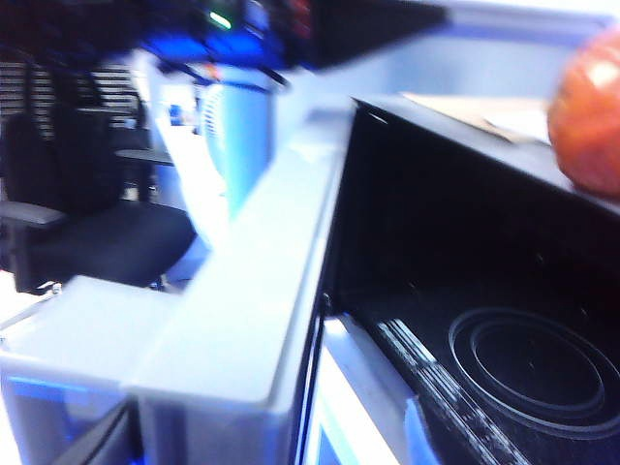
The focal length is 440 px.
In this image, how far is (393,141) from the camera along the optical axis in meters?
0.355

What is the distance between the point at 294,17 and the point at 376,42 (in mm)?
50

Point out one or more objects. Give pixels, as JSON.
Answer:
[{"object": "round turntable", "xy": [538, 368]}]

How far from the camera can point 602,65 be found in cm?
18.4

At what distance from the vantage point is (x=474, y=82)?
2.158ft

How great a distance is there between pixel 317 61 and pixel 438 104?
0.183m

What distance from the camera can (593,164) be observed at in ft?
0.610

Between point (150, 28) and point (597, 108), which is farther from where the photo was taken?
point (150, 28)

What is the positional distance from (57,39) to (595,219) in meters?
0.336

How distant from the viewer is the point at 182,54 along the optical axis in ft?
0.975

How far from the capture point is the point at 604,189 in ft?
0.624

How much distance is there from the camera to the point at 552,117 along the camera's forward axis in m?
0.202

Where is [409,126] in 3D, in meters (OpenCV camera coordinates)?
(0.070, -0.079, 0.332)

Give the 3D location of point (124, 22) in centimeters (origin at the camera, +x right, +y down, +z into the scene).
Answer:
(-12.6, -13.7, 29.2)

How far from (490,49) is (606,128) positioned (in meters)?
0.532

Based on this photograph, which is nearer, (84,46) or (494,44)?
(84,46)

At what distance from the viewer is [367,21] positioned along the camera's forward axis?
0.256m

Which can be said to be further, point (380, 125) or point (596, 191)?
point (380, 125)
